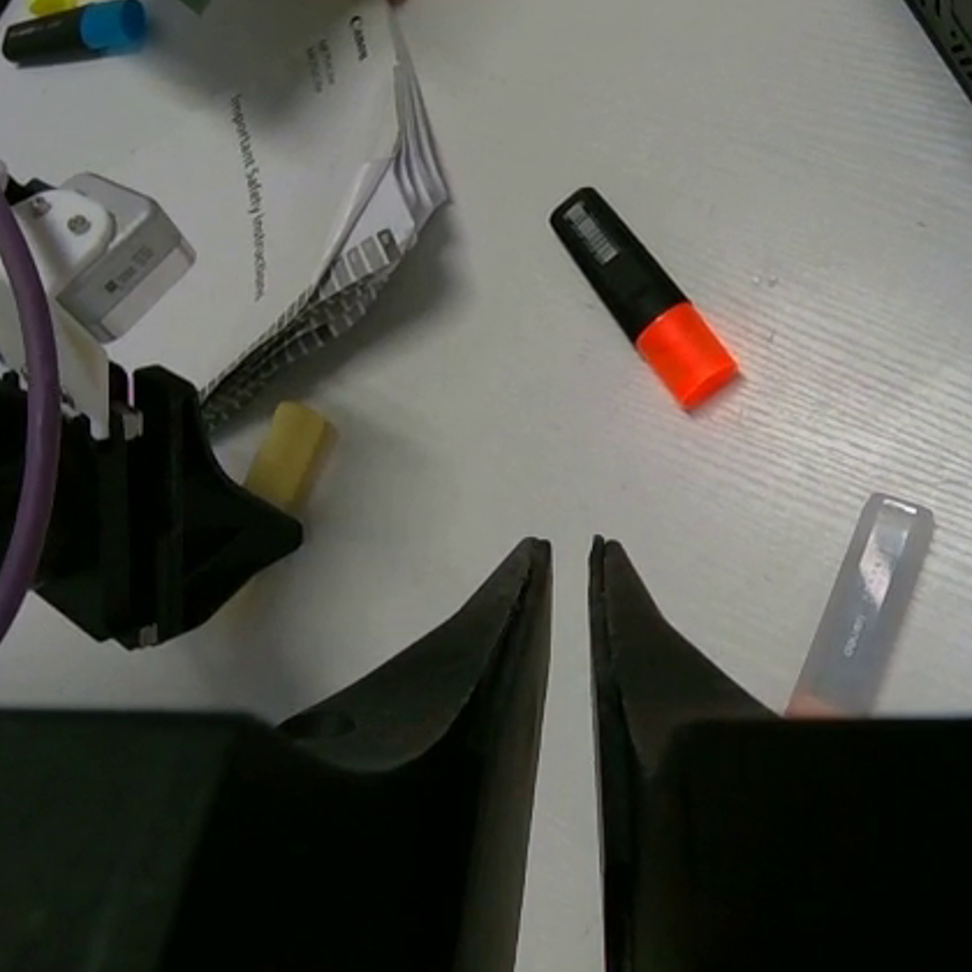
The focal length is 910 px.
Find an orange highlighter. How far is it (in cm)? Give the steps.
Location: (637, 290)
Edge pixels: (616, 316), (667, 276)
Span in pixels = sqrt((667 - 616)^2 + (316 - 276)^2) = 65 px
Physical span ≈ 2.5 cm
Distance = focal length * physical span / span in pixels = 910 * 2.5 / 65 = 35.0 cm
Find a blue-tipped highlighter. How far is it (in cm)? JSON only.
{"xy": [102, 28], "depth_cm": 50.2}
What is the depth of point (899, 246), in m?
0.33
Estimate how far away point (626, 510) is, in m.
0.35
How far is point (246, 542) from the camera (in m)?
0.36
